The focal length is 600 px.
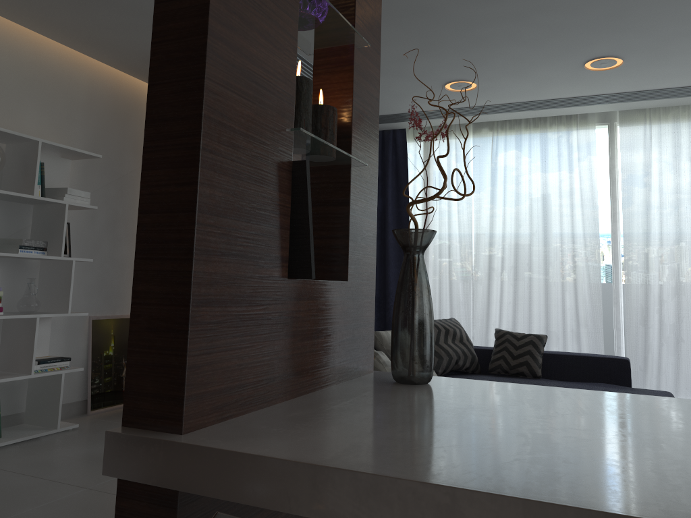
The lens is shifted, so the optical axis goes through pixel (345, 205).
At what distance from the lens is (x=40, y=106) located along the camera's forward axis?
4.05 metres

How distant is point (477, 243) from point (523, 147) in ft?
3.27

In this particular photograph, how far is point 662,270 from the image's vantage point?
491cm

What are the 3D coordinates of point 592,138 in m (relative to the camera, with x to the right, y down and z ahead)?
(2.21, -0.60, 5.34)

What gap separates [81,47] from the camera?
13.5ft

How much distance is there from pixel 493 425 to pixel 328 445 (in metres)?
0.29

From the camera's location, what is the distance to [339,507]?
0.68 m

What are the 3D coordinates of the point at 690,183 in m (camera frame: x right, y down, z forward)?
(2.85, -0.18, 4.92)

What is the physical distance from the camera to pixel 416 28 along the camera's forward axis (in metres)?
3.66

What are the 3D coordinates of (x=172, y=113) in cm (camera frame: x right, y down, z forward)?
(-26, -14, 90)

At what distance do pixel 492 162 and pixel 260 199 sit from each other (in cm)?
486

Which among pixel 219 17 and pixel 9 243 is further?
pixel 9 243

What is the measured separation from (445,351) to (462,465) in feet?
13.0

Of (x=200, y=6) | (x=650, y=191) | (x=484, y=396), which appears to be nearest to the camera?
(x=200, y=6)

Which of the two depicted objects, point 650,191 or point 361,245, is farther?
point 650,191

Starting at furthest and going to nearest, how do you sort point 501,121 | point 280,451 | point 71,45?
point 501,121
point 71,45
point 280,451

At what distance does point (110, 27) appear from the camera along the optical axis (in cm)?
378

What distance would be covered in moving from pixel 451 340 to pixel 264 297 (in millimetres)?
3877

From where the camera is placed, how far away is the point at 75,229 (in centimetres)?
429

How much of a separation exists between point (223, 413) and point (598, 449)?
53 cm

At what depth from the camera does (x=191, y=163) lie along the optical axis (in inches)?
34.2

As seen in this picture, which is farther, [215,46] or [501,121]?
[501,121]

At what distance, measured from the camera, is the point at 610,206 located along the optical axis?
5273mm
